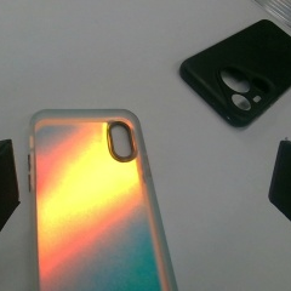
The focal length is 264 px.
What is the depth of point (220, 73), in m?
0.231
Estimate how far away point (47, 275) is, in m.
0.137
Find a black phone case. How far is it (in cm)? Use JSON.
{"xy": [247, 68], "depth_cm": 24.5}
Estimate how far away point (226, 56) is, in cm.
24.7
